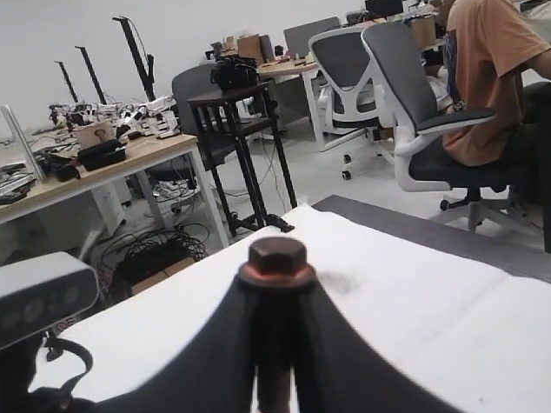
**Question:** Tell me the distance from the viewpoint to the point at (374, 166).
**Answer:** 3122 millimeters

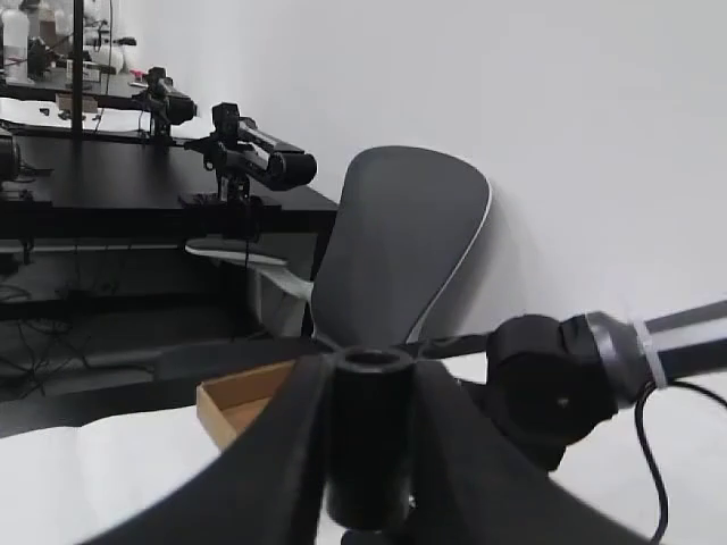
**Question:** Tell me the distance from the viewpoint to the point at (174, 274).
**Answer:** 2646 millimeters

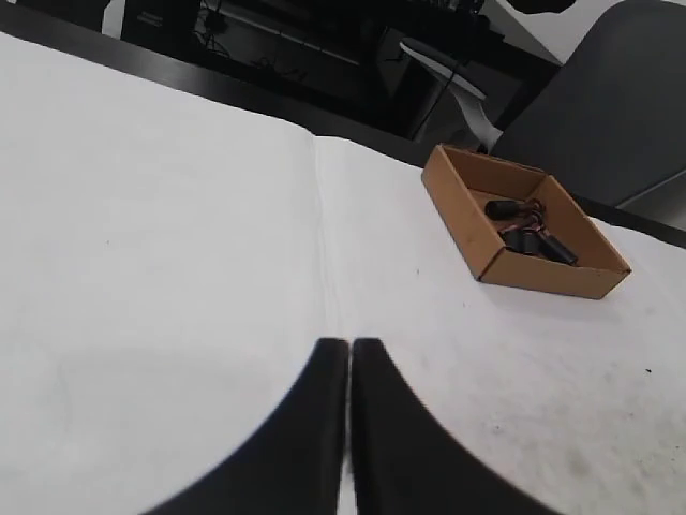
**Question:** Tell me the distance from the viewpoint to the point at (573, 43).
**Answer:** 1387 millimeters

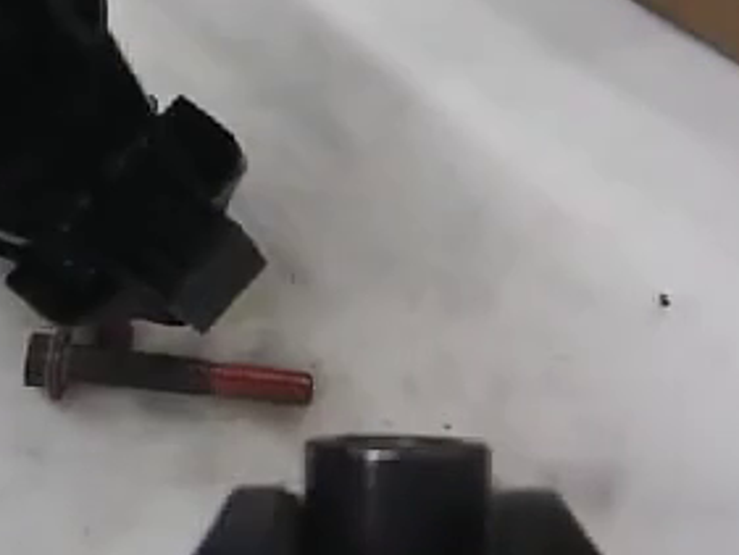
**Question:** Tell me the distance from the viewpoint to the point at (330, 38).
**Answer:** 390 millimeters

